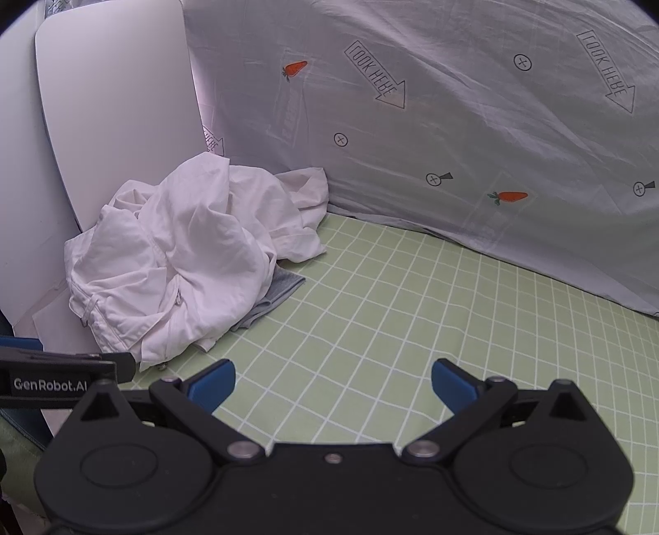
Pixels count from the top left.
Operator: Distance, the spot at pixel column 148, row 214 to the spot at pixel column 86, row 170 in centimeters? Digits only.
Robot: 25.9
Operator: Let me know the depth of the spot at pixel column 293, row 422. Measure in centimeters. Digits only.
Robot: 30.0
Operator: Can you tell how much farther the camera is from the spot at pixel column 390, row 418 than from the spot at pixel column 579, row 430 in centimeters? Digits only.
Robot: 25.4
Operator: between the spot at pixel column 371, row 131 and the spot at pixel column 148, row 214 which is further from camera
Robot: spot at pixel column 371, row 131
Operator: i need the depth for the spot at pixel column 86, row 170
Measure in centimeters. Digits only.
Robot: 45.0
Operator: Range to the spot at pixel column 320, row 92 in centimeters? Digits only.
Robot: 49.2
